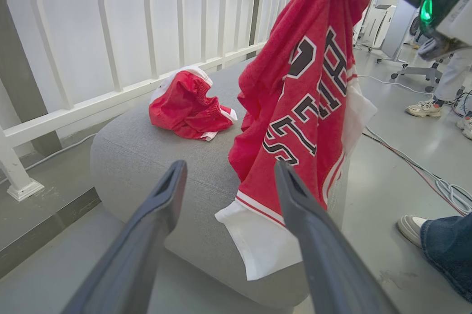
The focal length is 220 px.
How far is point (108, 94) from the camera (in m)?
0.820
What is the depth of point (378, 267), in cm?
61.7
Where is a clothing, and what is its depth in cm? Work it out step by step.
Pixel: (185, 112)
Endpoints: (165, 80), (210, 140)
Span in the image = √((210 - 165)² + (140 - 80)²) = 75 px
Real span ≈ 14.0 cm
Distance = focal length × real span / span in the image = 220 × 14.0 / 75 = 41.1 cm
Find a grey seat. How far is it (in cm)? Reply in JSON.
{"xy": [137, 148], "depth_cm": 44.7}
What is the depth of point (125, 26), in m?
0.871
